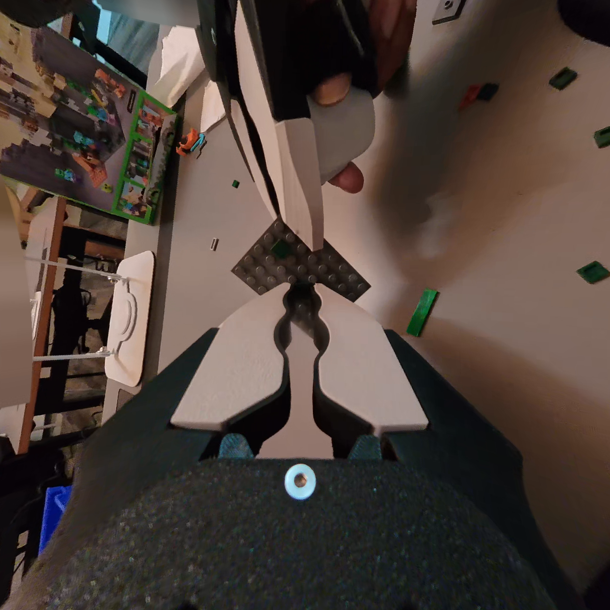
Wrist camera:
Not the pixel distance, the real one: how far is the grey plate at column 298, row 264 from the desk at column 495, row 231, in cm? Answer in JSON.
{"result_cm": 11.7}

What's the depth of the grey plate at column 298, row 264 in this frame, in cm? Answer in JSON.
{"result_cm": 14.1}

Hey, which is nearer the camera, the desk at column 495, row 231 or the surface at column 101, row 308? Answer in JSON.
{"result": "desk at column 495, row 231"}

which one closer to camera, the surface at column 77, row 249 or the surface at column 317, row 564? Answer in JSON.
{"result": "surface at column 317, row 564"}

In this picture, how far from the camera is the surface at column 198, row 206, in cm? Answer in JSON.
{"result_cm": 36.2}

